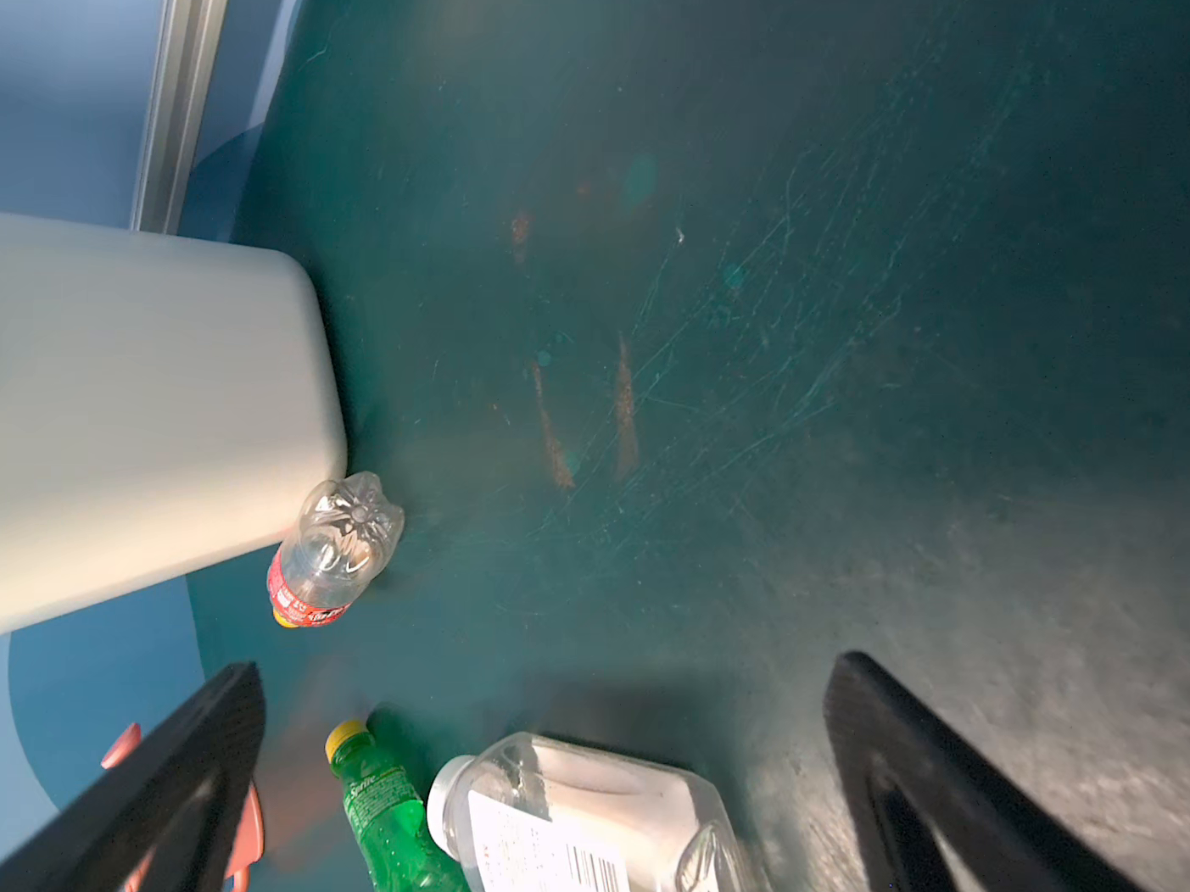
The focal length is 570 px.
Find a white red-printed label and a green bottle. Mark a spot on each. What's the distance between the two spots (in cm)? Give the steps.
White red-printed label: at (293, 610), depth ≈ 36.1 cm
Green bottle: at (417, 879), depth ≈ 30.7 cm
Gap in the image plane ≈ 14.4 cm
Depth gap = 36.1 − 30.7 = 5.4 cm
Total distance = √(gap in the image plane² + depth gap²) = √(14.4² + 5.4²) = 15.4 cm
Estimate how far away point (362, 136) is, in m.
0.370
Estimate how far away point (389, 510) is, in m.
0.352
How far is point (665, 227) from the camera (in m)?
0.212
